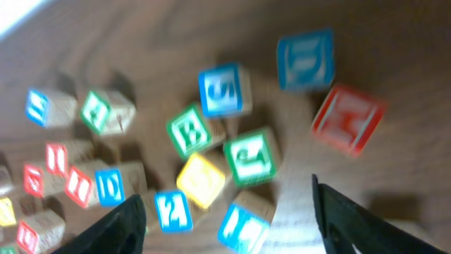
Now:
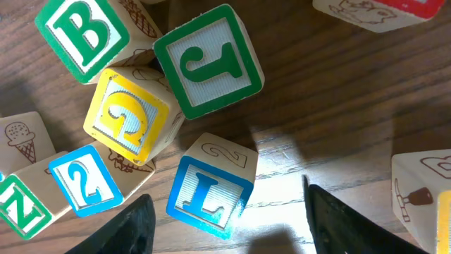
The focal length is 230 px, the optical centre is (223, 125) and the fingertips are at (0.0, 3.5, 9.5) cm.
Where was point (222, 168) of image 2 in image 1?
[252, 214]
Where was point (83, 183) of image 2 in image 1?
[171, 212]
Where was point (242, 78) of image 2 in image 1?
[267, 165]
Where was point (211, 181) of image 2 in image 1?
[245, 221]
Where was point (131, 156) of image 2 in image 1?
[201, 202]
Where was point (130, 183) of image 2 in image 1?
[196, 217]
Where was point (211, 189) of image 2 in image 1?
[245, 226]
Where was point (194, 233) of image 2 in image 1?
out of view
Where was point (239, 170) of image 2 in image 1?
[262, 216]
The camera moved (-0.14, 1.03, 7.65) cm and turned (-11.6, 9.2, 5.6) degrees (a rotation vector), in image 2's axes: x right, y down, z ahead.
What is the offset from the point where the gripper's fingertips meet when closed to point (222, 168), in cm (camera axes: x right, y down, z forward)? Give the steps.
Same point in image 1: (252, 214)
Lens distortion: small
Without the rotation = (252, 214) rotated by (11.6, -9.2, -5.6) degrees = (220, 162)
Disparity in y = 162 - 168 = -6 px, too small to triangulate
Depth ≈ 8.7 cm
Right of the camera = (x - centre x) * depth / focal length = (222 - 223) * 8.7 / 230 = 0.0 cm
Down from the camera = (y - centre y) * depth / focal length = (168 - 125) * 8.7 / 230 = 1.6 cm
Offset = (right, down, depth) - fingertips = (0.0, 1.6, 8.7) - (0.0, 3.5, 9.5) = (0.0, -1.9, -0.8) cm
Between the fingers? no
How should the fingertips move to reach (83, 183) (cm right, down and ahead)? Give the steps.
Same point in image 1: (171, 212)
Lens distortion: small
Without the rotation = (171, 212) rotated by (11.6, -9.2, -5.6) degrees = (141, 171)
Disparity in x = 141 - 83 = 58 px
Pixels from centre = 141 - 223 = -82 px
Depth = (focal length * move right - pixels from centre * move ahead) / disparity = (230 * (-0.14) - (-82) * 7.65) / 58 = (-32.2 - (-627.3)) / 58 = 595.1 / 58 = 10.3 cm
Right of the camera = (x - centre x) * depth / focal length = (83 - 223) * 10.3 / 230 = -6.3 cm
Down from the camera = (y - centre y) * depth / focal length = (183 - 125) * 10.3 / 230 = 2.6 cm
Offset = (right, down, depth) - fingertips = (-6.3, 2.6, 10.3) - (0.0, 3.5, 9.5) = (-6.3, -0.9, 0.8) cm
Between the fingers? no
